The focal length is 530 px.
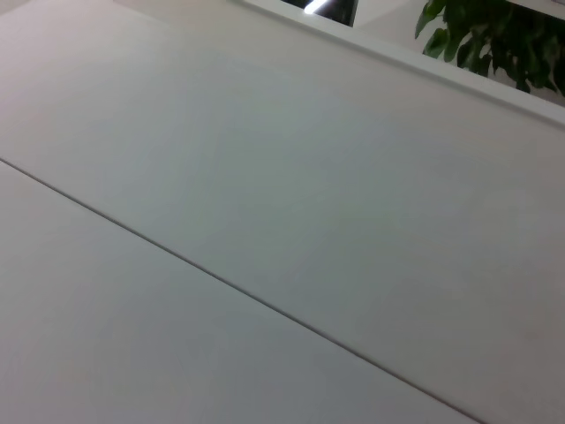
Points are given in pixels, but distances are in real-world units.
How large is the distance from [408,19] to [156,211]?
124.50 inches

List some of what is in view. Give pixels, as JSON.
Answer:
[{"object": "leafy plant", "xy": [494, 40]}]

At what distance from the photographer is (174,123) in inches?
29.90

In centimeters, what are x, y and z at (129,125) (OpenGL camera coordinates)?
(-22.0, 12.1, -74.2)

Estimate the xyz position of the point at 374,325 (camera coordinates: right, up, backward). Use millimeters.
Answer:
(92, -120, -574)

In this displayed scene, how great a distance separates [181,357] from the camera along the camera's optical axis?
0.52 m

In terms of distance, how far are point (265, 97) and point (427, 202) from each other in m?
0.30

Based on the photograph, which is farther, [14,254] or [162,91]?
[162,91]

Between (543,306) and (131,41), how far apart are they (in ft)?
2.39

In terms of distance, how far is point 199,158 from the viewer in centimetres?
71.5

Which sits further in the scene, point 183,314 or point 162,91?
point 162,91

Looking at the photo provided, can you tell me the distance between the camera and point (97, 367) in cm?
50.4

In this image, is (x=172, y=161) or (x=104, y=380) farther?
(x=172, y=161)

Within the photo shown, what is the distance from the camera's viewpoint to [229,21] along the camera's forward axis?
981 millimetres

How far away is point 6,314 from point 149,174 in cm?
23.7

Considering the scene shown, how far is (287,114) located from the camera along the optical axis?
81.0 centimetres

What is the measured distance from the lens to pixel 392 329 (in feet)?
1.88

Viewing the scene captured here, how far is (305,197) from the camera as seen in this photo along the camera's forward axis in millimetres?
691
